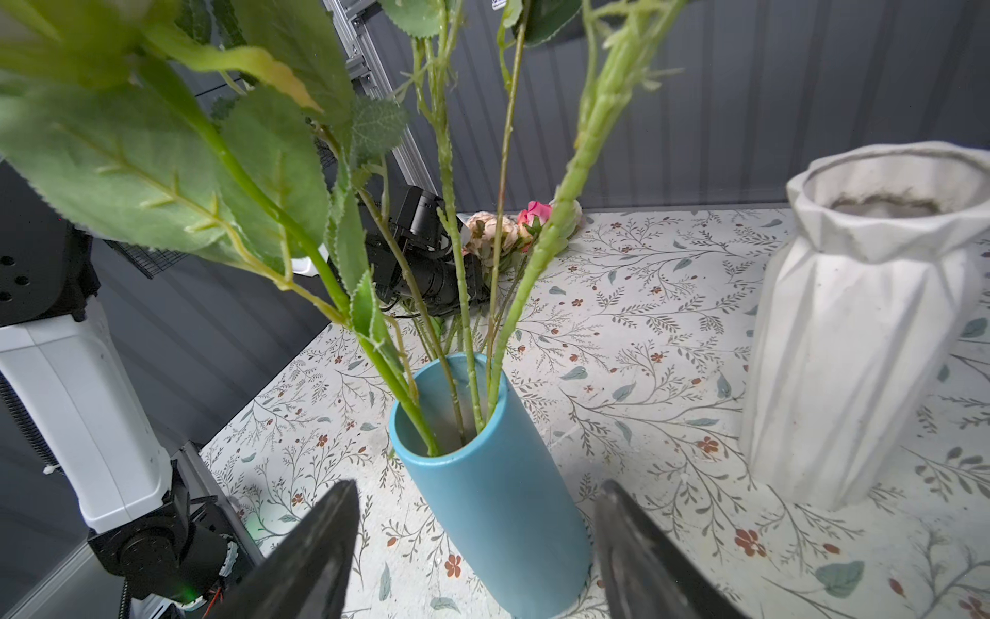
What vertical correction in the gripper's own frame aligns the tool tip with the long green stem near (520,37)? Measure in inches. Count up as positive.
4.6
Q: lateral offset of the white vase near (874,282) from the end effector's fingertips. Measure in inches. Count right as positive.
7.3
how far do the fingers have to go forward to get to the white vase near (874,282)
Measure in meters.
0.083
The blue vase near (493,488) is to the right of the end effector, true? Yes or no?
yes
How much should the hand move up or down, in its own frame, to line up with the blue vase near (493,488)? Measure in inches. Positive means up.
-3.0
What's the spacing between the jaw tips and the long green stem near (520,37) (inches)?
6.8
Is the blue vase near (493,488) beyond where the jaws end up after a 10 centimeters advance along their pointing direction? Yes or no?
no
